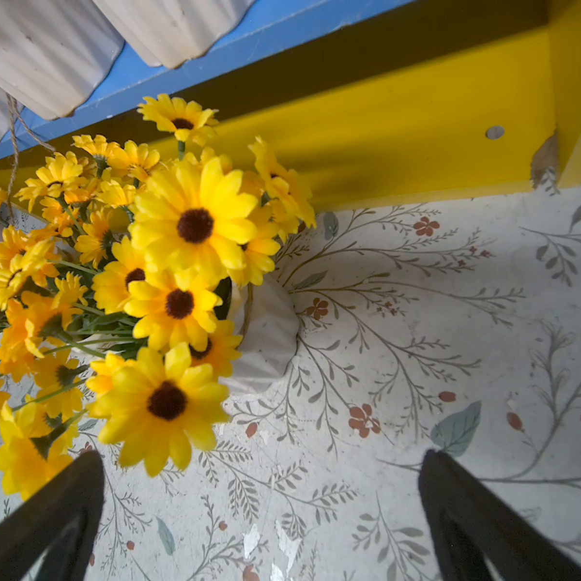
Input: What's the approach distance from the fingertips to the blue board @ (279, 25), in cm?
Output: 10.6
